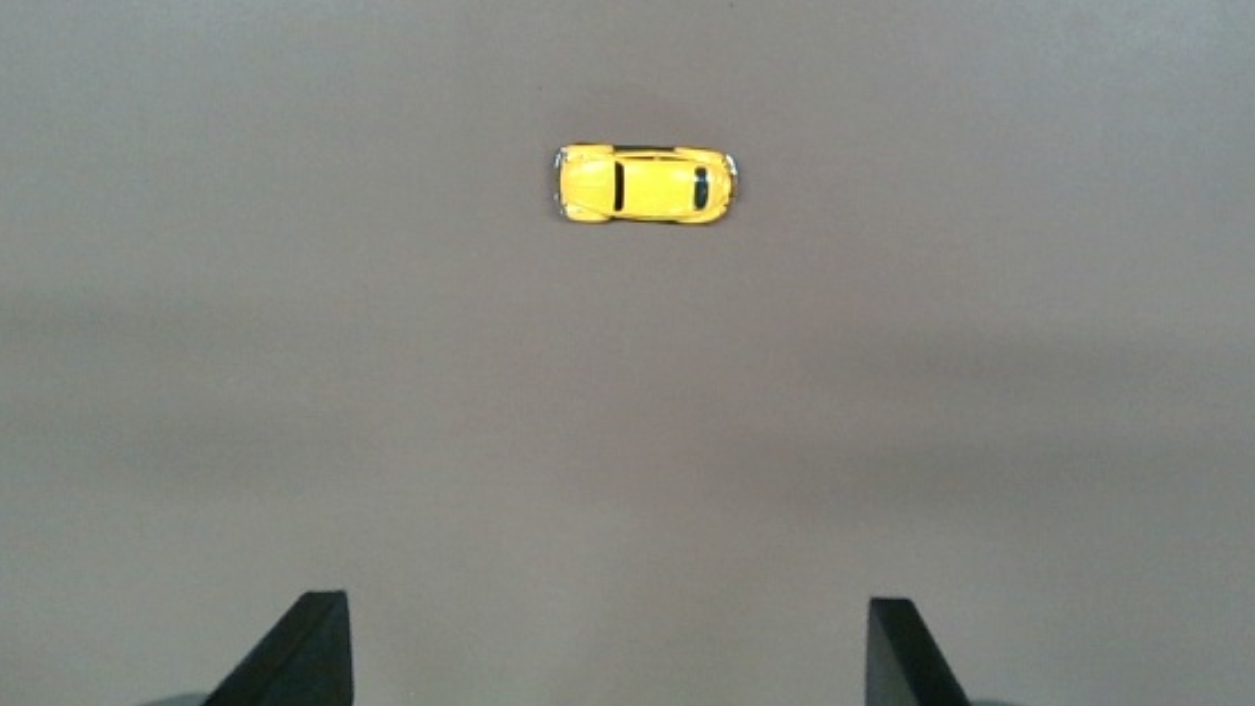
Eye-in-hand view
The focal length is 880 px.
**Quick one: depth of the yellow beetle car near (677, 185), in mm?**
536 mm.

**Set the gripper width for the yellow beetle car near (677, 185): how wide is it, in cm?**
4.5 cm.

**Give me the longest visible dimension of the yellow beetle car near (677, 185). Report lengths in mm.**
110 mm.

